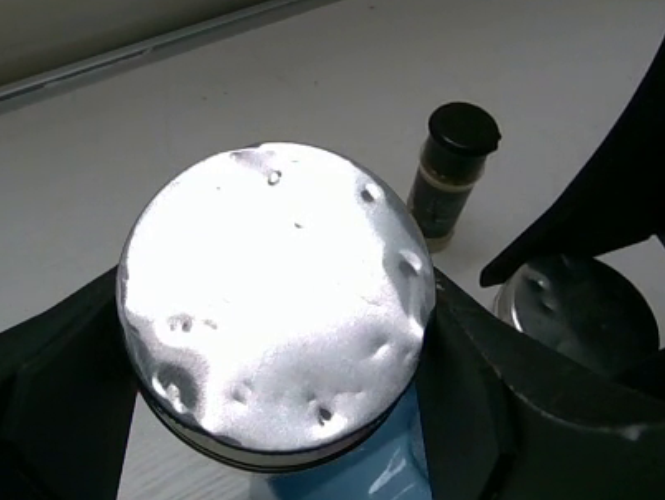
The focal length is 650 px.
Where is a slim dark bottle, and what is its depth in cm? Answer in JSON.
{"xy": [457, 171], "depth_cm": 37.5}
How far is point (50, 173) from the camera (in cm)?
45.8
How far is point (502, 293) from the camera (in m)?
0.24
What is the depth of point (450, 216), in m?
0.41
